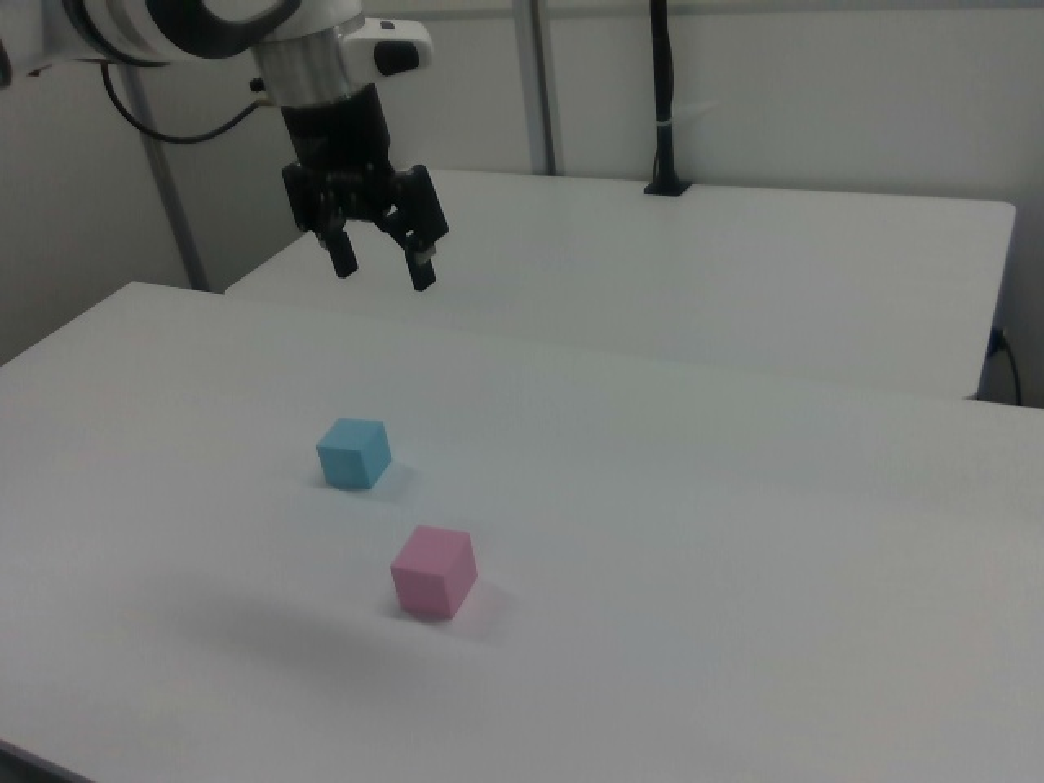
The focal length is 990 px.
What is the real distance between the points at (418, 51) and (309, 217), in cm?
19.0
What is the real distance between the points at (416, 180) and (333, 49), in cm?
11.2
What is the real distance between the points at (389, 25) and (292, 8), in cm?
8.9
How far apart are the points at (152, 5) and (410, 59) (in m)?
0.191
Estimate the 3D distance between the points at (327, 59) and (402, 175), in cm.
10.0
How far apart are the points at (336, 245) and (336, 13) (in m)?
0.211
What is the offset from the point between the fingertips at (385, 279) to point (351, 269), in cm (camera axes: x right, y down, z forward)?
-3.4, -1.1, 2.4
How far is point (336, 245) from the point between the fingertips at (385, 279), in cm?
5.3
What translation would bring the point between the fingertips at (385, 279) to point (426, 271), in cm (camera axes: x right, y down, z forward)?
3.9, -0.2, -4.4
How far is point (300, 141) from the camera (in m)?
0.758
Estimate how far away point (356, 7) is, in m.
0.728
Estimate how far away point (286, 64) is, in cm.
71.2
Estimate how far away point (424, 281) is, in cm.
81.7
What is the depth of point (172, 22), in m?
0.617
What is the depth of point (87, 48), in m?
0.686
